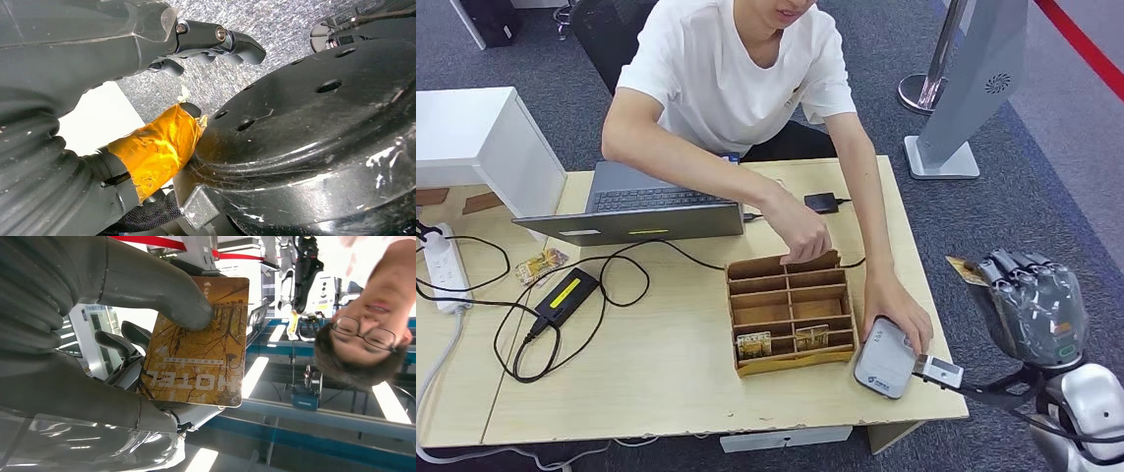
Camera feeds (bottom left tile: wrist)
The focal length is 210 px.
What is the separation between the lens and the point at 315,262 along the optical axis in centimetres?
190.1
